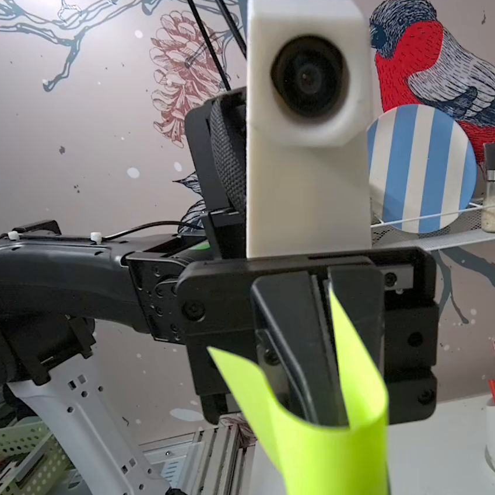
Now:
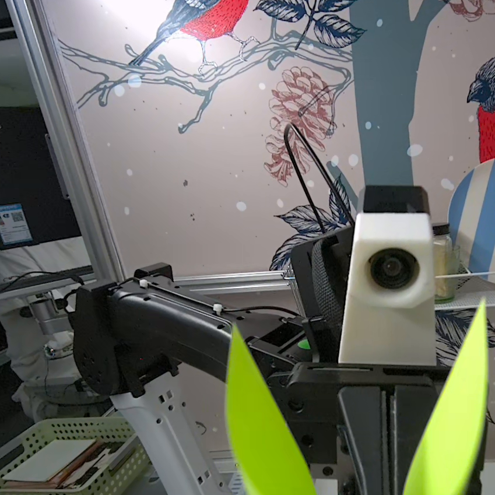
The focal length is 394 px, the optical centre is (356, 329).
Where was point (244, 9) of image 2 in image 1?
out of view
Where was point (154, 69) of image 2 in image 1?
[0, 14]
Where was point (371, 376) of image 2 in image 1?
moved
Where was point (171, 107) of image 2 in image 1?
[30, 60]
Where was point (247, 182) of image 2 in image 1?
[136, 145]
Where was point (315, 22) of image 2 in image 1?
out of view
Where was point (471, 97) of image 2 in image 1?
[367, 43]
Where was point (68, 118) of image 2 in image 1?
out of view
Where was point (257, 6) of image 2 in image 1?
out of view
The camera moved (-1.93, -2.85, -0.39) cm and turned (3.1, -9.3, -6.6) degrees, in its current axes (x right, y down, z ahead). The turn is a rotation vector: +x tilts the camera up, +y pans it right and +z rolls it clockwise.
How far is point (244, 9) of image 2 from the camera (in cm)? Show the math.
Match in image 1: out of view, so can't triangulate
Estimated depth ≈ 59.0 cm
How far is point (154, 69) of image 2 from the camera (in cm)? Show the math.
Match in image 1: (0, 14)
Lens distortion: small, but non-square pixels can throw off triangulation
Estimated depth ≈ 62.0 cm
